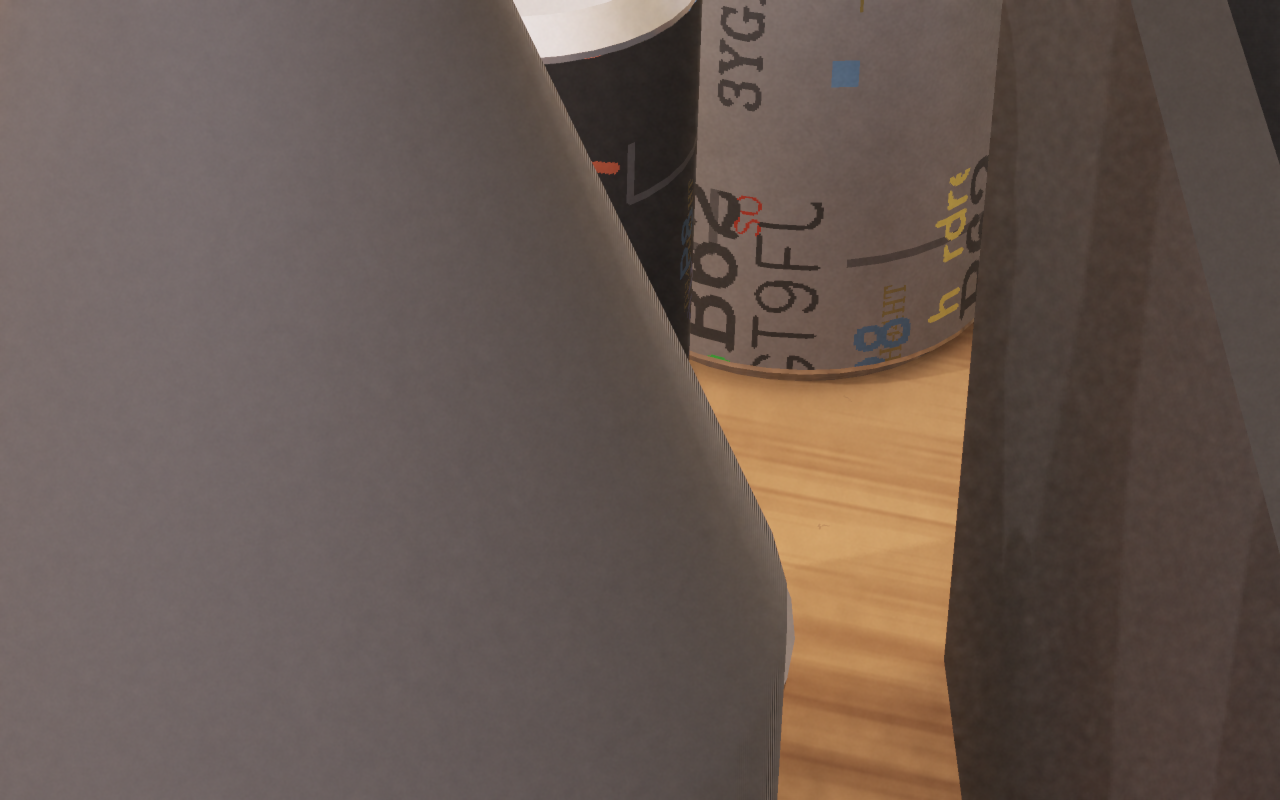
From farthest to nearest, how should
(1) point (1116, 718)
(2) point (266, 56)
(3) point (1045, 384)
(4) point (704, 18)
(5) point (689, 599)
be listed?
1. (4) point (704, 18)
2. (3) point (1045, 384)
3. (1) point (1116, 718)
4. (5) point (689, 599)
5. (2) point (266, 56)

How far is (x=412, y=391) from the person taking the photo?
22.5cm

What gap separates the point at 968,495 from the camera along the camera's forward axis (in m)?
0.528

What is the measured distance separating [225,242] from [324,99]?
0.011 meters

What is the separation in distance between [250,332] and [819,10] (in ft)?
1.210

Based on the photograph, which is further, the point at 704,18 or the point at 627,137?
the point at 704,18

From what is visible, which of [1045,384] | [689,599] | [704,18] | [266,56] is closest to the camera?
[266,56]

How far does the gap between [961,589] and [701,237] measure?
10.2 centimetres

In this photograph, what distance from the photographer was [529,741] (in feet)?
0.762

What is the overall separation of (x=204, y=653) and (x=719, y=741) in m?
0.039

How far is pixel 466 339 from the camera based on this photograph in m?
0.227

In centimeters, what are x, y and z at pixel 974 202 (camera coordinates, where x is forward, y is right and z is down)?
(61.9, 5.9, -3.5)

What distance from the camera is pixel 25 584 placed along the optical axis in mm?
227

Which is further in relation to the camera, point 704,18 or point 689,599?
point 704,18

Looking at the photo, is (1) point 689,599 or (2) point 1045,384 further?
(2) point 1045,384

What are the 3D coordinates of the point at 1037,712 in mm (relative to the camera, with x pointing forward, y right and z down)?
(446, 50, 40)

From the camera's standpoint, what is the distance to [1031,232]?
1.507 feet

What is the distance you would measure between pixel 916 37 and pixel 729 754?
0.356 metres

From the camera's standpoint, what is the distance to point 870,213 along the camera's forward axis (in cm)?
60.5

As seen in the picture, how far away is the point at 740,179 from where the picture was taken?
60.1 centimetres

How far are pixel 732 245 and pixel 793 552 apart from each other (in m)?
0.059

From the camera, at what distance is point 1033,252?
1.500ft

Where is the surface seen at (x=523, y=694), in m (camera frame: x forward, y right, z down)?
(0.232, -0.008, 0.019)
